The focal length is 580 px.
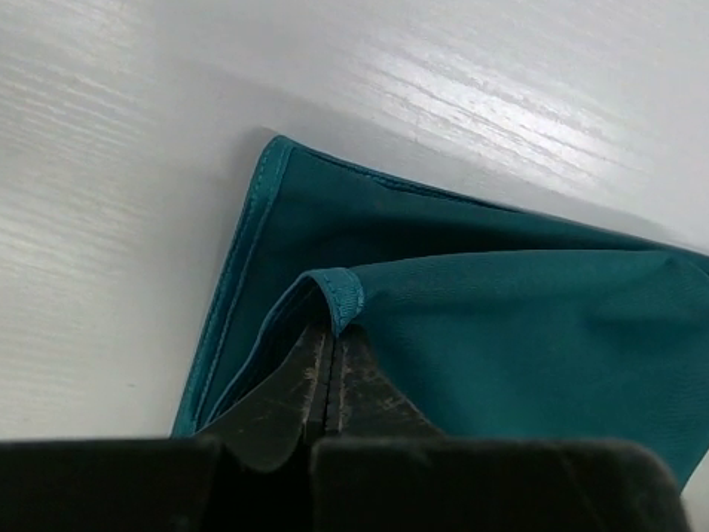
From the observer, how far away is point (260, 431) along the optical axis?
0.080 metres

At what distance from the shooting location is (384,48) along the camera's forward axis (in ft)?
0.610

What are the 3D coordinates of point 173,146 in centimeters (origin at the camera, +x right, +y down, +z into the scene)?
(-5.7, -3.8, 18.3)

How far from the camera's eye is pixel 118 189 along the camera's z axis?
18.5 centimetres

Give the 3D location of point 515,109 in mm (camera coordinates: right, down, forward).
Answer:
(56, -55, 203)

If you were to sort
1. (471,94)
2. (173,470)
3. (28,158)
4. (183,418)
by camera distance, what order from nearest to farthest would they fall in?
(173,470) → (28,158) → (471,94) → (183,418)

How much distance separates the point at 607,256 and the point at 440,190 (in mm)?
71

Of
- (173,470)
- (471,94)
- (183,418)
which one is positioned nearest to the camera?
(173,470)

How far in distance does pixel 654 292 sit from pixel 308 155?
14.9 cm

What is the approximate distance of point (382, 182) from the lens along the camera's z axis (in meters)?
0.200

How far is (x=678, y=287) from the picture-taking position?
0.757 ft

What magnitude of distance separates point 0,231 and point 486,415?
19.4 centimetres

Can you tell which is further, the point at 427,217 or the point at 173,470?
the point at 427,217

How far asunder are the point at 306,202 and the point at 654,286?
144 mm

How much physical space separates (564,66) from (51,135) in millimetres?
169

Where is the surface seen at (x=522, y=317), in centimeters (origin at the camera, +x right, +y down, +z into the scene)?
(6.6, 2.0, 22.8)

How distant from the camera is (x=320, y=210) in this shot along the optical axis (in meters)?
0.194

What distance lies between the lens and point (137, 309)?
7.91 inches

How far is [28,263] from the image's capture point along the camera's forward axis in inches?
7.36

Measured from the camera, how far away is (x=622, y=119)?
214 millimetres

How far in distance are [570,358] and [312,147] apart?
0.140 metres

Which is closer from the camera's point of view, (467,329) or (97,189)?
(97,189)
